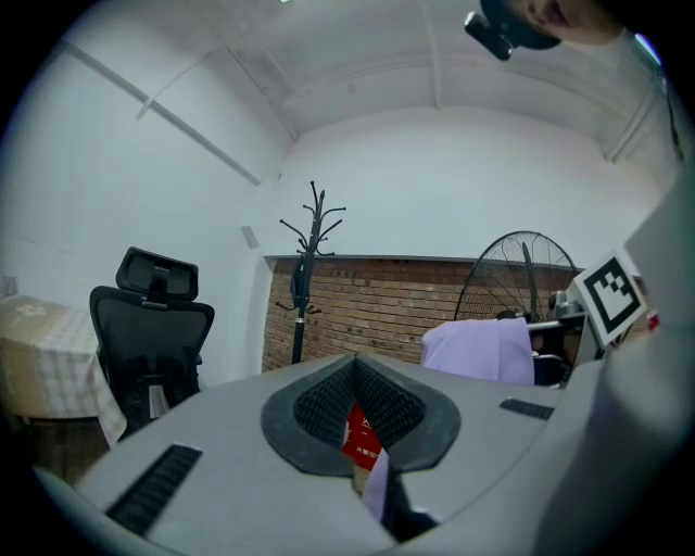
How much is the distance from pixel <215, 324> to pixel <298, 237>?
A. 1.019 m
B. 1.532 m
A
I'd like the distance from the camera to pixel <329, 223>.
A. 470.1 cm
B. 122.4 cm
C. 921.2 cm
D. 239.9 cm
B
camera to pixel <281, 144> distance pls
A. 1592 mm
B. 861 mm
A
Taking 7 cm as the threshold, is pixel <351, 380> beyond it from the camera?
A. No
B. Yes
B
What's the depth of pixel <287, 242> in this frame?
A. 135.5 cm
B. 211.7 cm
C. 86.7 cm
A
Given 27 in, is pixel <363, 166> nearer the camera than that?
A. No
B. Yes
A
